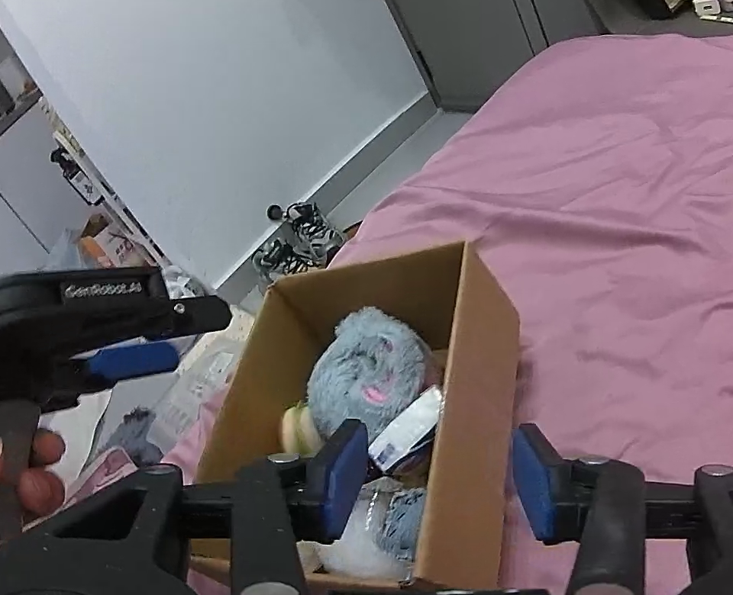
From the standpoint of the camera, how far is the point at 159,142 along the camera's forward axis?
1.326m

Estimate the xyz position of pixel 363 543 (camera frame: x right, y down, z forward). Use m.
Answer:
(-0.004, 0.128, 0.279)

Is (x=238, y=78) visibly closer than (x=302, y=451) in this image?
No

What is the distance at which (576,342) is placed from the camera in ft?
1.143

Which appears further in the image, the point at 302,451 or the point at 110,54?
the point at 110,54

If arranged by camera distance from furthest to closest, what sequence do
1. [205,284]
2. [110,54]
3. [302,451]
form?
[205,284], [110,54], [302,451]

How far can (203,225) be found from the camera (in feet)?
4.776

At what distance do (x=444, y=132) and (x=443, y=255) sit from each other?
1403mm

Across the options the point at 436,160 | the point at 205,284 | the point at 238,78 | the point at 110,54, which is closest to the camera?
the point at 436,160

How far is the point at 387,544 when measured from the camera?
10.60 inches

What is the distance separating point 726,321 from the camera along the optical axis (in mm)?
292

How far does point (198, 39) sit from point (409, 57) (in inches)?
26.82

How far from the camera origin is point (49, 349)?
7.76 inches

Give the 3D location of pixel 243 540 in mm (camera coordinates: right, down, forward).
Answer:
(-17, 32, 71)

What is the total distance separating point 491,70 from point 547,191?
1.186 metres

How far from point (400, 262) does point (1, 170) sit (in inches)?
91.70

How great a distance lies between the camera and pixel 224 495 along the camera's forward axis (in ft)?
0.306

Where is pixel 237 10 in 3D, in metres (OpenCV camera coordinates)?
(-0.350, -0.733, 1.314)

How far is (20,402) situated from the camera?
199 millimetres

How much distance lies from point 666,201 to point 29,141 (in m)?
2.420

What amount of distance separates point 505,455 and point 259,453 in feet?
0.510

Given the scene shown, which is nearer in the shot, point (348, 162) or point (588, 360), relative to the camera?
point (588, 360)

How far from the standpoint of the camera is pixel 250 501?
83 mm
